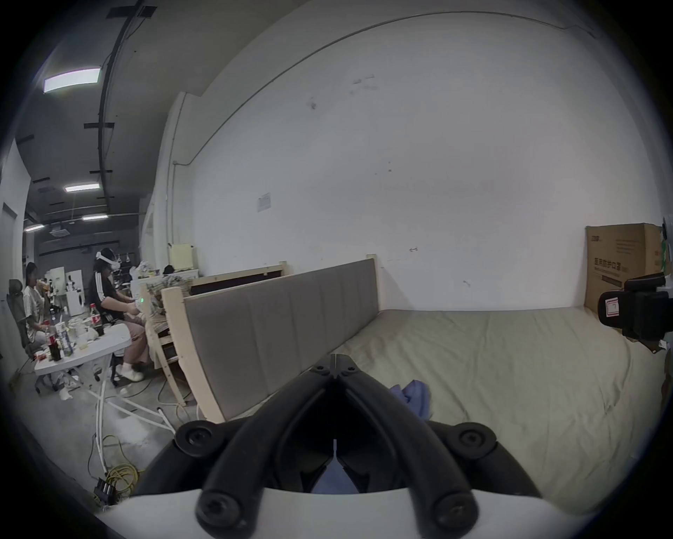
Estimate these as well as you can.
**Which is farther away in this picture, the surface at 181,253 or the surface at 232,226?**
the surface at 181,253

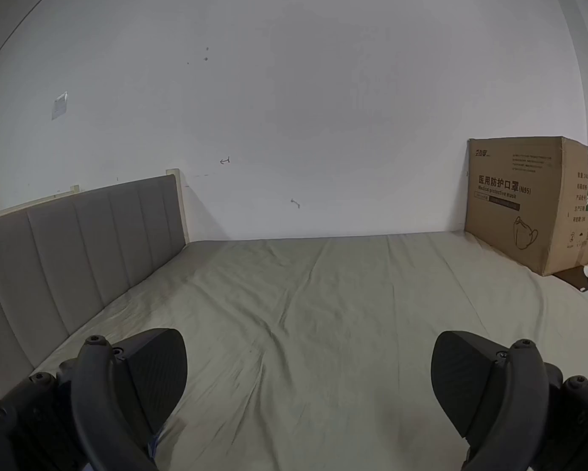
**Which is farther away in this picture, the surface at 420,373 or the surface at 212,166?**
the surface at 212,166

